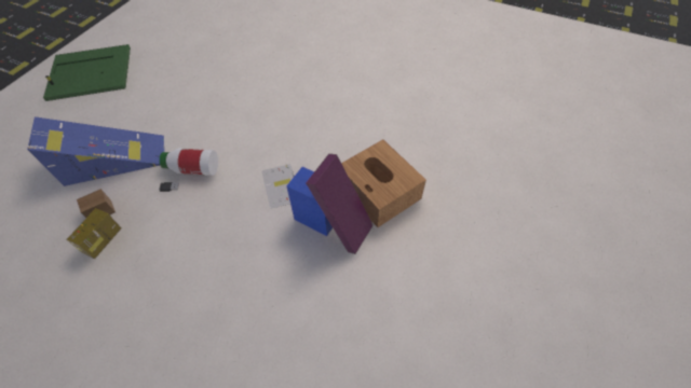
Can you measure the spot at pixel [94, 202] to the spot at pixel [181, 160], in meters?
0.15 m
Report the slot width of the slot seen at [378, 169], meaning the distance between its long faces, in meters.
0.03 m
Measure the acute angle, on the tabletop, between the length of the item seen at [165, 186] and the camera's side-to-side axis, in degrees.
2 degrees
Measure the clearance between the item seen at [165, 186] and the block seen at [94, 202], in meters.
0.08 m
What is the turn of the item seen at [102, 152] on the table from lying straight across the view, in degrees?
16 degrees
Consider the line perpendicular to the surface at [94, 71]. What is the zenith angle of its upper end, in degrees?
6 degrees
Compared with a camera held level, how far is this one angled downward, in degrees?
55 degrees
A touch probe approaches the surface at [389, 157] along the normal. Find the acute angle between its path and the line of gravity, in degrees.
1 degree
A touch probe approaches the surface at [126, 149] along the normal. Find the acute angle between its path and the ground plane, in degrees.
60 degrees
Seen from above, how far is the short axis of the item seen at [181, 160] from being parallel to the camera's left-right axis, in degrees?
84 degrees
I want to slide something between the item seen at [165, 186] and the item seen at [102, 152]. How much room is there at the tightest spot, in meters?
0.05 m
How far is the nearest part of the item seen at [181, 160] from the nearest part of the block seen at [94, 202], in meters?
0.10 m
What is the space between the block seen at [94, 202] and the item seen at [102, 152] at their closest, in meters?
0.06 m
